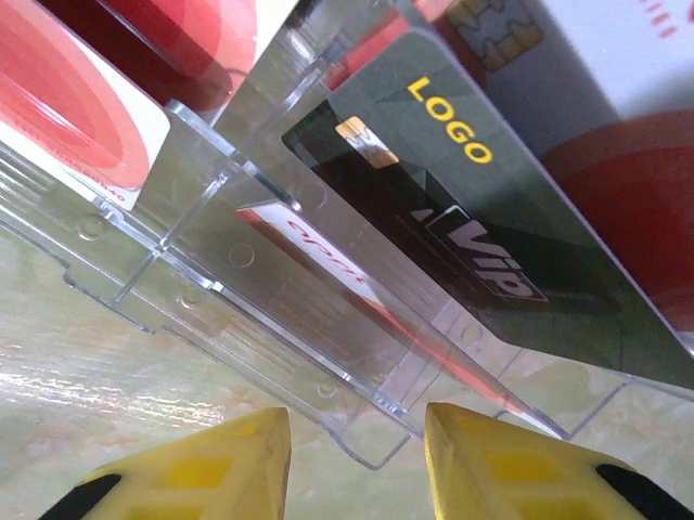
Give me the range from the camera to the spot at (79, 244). approximately 13 centimeters
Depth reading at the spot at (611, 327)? approximately 8 centimeters
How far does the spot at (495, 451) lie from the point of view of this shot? approximately 7 centimeters
